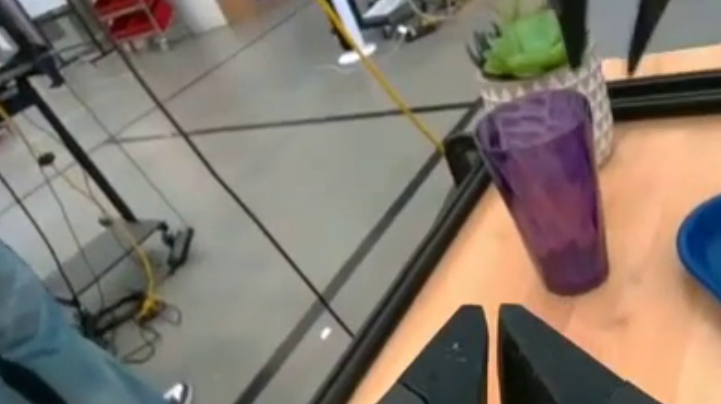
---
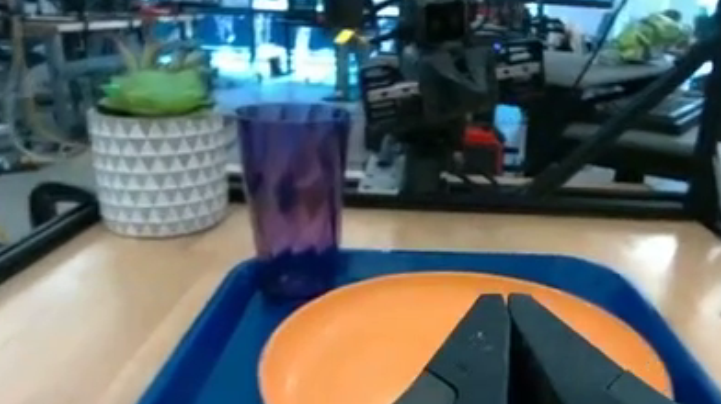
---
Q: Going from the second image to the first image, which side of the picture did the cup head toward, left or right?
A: Right.
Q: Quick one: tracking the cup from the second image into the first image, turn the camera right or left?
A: Right.
